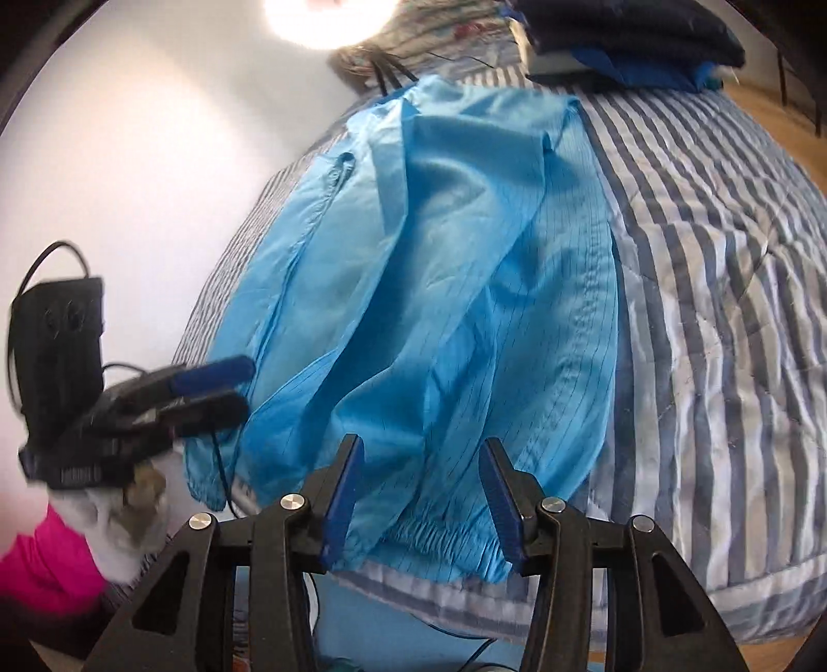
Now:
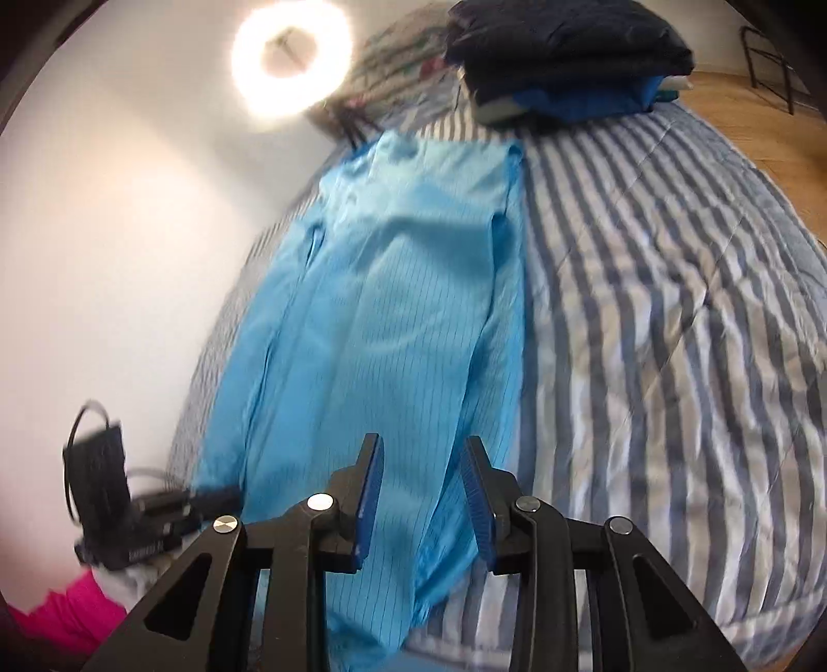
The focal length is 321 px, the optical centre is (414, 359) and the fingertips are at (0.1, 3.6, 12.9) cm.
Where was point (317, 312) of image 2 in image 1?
[350, 230]
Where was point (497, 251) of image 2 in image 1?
[560, 178]
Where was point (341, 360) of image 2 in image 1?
[370, 281]
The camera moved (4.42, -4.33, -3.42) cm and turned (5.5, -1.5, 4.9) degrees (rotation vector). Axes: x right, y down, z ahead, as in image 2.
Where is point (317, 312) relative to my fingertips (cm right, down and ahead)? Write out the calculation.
Match in image 1: (350, 230)
Lens distortion: too large to triangulate
Depth ≈ 33.7 cm
Right of the camera ≈ -10.5 cm
Down from the camera ≈ -5.1 cm
Offset = (right, down, depth) - fingertips = (-10.5, -5.1, 33.7) - (0.1, 3.6, 12.9) = (-10.6, -8.7, 20.8) cm
Would closing now pinch that exact spot? no
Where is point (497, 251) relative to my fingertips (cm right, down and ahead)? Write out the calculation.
Match in image 1: (560, 178)
Lens distortion: too large to triangulate
Depth ≈ 23.7 cm
Right of the camera ≈ 6.6 cm
Down from the camera ≈ -8.5 cm
Offset = (right, down, depth) - fingertips = (6.6, -8.5, 23.7) - (0.1, 3.6, 12.9) = (6.5, -12.1, 10.8) cm
Would closing now pinch that exact spot? no
